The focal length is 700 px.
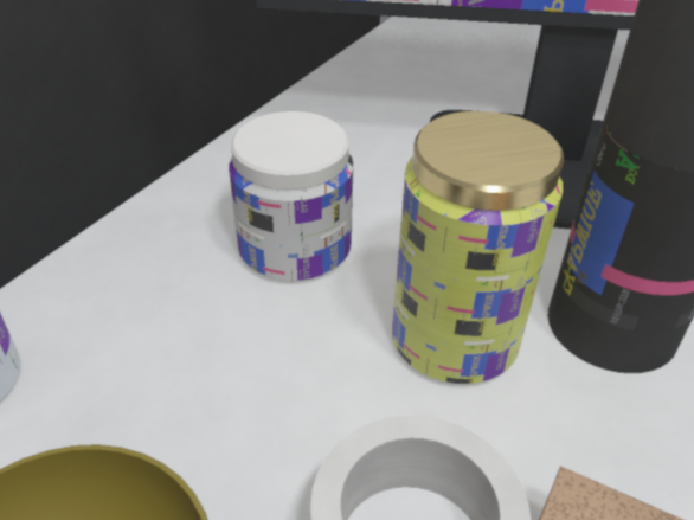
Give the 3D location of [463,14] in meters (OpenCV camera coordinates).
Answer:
(0.091, -0.191, 0.550)

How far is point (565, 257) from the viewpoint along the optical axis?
45.8cm

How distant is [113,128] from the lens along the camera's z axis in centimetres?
92.5

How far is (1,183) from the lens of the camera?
80.4 cm

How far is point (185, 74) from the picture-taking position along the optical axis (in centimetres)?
101.0

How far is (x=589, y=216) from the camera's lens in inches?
16.41

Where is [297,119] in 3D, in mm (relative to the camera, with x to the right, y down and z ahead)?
(-36, -102, 506)

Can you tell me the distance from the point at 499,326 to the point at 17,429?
0.30m

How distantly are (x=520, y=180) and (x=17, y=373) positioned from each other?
1.081ft

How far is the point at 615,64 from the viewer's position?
799 mm

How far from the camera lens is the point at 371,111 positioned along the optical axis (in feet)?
2.34

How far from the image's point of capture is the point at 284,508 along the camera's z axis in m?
0.38

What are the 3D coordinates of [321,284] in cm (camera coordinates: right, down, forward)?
(-1.9, 1.9, 51.7)

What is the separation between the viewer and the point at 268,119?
505 mm
